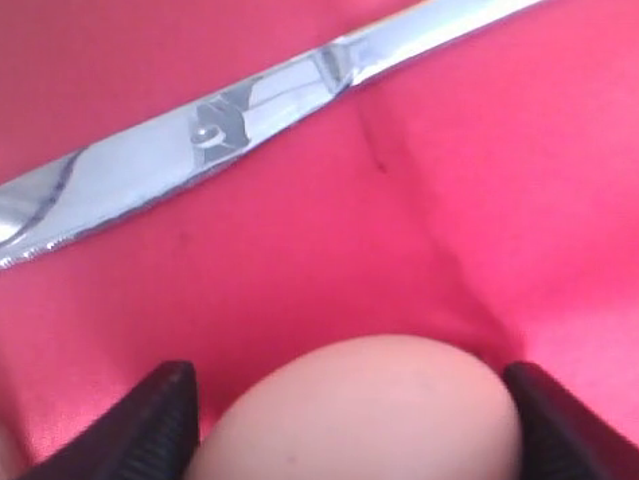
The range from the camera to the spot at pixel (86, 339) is 13 centimetres.
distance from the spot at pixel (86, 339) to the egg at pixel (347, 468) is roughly 7 centimetres
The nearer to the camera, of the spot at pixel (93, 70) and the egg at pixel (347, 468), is the egg at pixel (347, 468).
